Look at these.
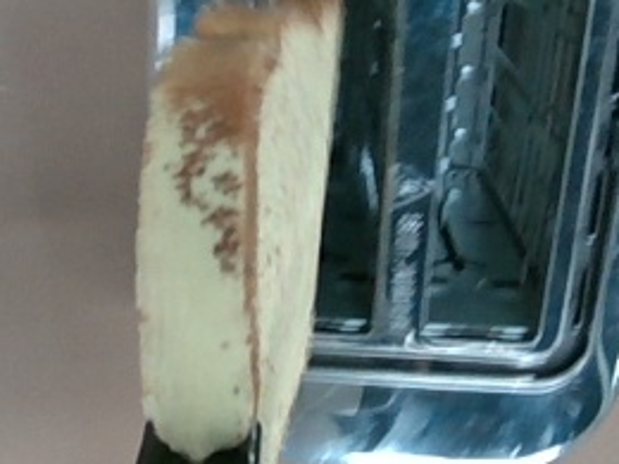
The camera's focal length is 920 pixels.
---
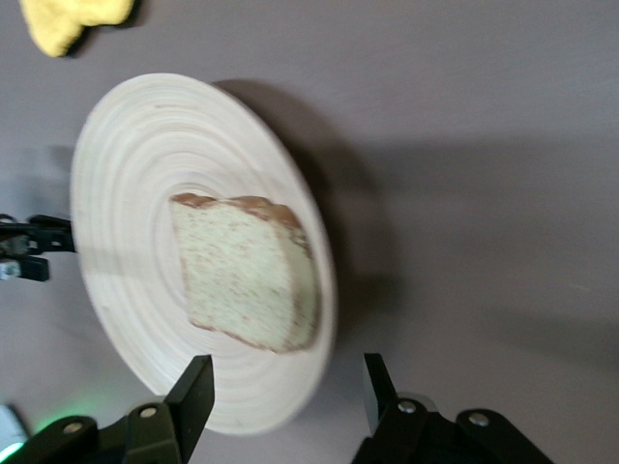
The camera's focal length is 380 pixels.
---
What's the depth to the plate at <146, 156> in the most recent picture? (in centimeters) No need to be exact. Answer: about 32 cm
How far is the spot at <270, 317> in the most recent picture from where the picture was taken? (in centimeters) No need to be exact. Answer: about 27 cm
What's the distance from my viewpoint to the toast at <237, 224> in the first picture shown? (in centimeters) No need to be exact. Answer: about 14 cm
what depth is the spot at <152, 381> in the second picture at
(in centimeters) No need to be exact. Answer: about 37 cm
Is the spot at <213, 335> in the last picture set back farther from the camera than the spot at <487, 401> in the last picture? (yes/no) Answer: yes
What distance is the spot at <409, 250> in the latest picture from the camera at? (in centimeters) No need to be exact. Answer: about 24 cm
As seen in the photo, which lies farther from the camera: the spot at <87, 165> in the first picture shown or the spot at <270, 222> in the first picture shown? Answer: the spot at <87, 165> in the first picture shown
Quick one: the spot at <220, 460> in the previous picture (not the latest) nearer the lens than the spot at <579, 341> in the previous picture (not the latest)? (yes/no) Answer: yes
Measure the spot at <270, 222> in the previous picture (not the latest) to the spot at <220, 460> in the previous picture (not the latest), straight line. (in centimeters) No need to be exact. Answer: about 4 cm
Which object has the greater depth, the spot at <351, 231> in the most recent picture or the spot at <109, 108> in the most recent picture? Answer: the spot at <109, 108> in the most recent picture
